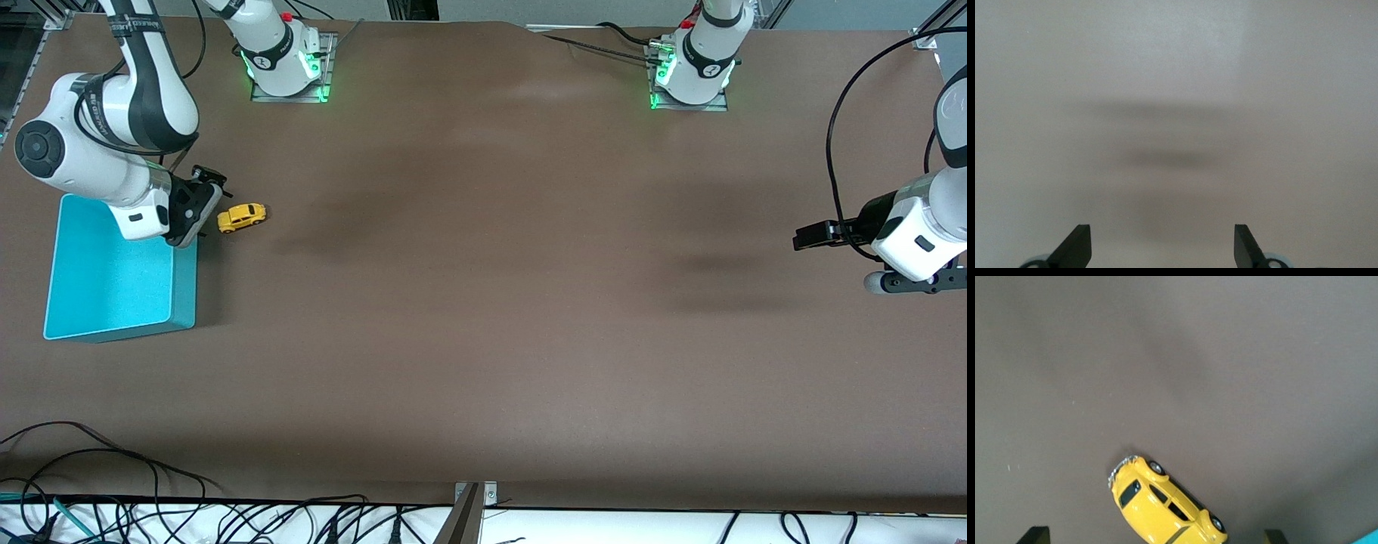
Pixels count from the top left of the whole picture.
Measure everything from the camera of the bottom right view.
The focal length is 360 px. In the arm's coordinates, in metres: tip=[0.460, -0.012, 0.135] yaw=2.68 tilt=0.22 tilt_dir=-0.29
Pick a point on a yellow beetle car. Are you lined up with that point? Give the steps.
Yellow beetle car: at (1168, 511)
Spot straight below the gripper: (1205, 451)
Gap right in the image ≈ -0.024 m
Gap up in the image ≈ -0.039 m
Image right, in the arm's axes = (cos(yaw), sin(yaw)) = (cos(2.68), sin(2.68)) = (-0.895, 0.445)
Image up, in the arm's axes = (-sin(yaw), cos(yaw)) = (-0.445, -0.895)
Move = gap right × image right + gap up × image up = -0.024 × (-0.895, 0.445) + (-0.039) × (-0.445, -0.895) = (0.039, 0.024) m
Goal = tip + move = (0.460, -0.012) + (0.039, 0.024) = (0.499, 0.012) m
Length of the move = √(0.039² + 0.024²) = 0.046 m
Lined up (within 0.02 m)? 0.046 ≥ 0.02, so no
